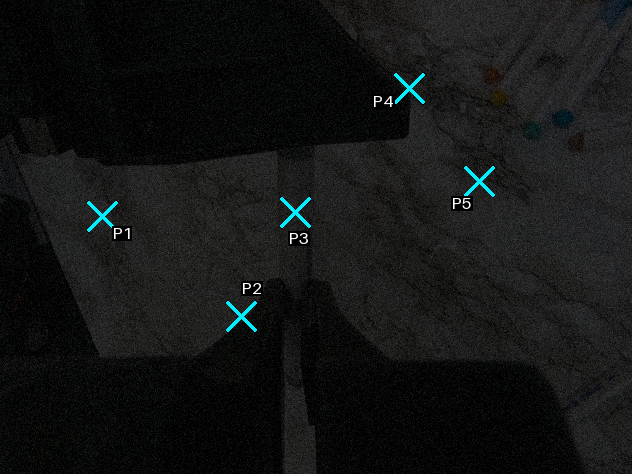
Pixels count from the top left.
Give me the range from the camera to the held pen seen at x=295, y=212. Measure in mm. 133
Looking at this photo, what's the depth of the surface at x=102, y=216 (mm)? 420
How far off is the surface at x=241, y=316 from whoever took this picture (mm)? 333
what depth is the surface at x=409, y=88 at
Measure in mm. 323
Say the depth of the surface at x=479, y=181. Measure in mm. 287
